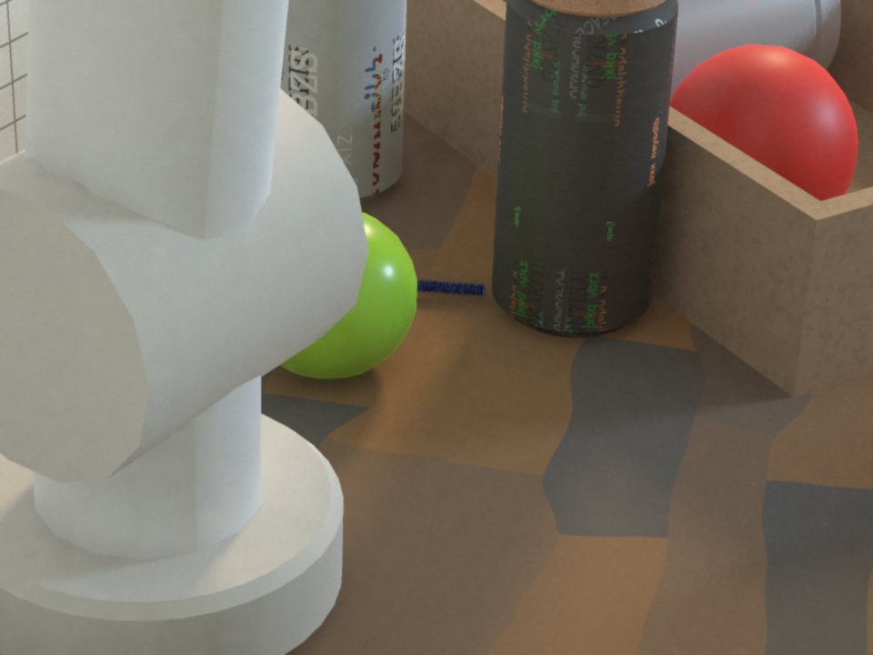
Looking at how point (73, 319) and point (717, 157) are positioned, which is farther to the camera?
point (717, 157)

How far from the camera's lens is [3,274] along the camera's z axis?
26.16 inches

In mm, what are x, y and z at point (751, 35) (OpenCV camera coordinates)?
(139, -129, 1030)

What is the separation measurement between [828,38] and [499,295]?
0.793 ft

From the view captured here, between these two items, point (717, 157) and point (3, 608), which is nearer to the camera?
point (3, 608)

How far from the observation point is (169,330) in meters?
0.652

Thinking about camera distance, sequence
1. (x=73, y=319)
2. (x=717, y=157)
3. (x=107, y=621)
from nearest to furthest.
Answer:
1. (x=73, y=319)
2. (x=107, y=621)
3. (x=717, y=157)

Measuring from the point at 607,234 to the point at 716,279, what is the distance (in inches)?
2.00

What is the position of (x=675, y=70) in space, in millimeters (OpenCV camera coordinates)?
(103, -111, 1014)

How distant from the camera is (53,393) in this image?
67.3cm

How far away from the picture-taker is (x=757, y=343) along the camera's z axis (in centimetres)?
88.8

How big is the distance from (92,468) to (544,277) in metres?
0.264

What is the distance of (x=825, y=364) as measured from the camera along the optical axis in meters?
0.878

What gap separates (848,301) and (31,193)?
347 millimetres

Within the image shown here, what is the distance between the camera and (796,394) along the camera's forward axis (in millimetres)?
877

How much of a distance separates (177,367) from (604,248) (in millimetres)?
269

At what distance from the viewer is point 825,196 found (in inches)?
36.96

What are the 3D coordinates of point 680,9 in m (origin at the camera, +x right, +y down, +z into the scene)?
(0.105, -0.137, 1.012)

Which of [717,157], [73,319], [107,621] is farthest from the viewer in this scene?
[717,157]

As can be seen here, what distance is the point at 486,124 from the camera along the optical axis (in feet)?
3.351

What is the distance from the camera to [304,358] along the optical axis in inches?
33.52

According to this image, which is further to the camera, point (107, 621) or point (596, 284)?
point (596, 284)

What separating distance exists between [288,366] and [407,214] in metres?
0.153
